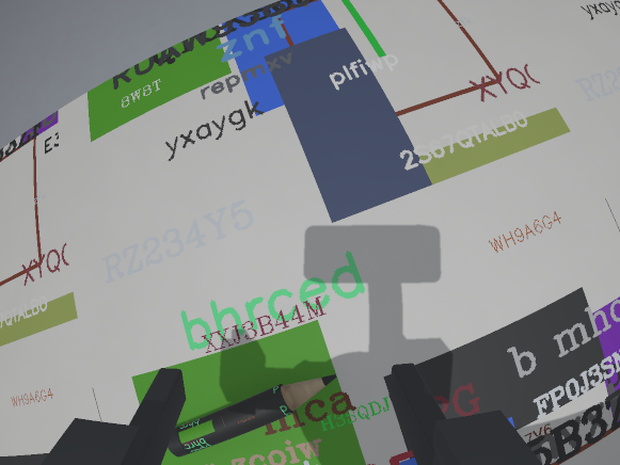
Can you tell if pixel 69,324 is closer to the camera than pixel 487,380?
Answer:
No
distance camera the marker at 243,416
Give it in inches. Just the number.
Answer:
6.7
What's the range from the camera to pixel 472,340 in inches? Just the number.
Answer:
7.0
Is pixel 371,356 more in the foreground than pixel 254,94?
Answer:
Yes
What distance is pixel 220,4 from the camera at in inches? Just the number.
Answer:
45.4
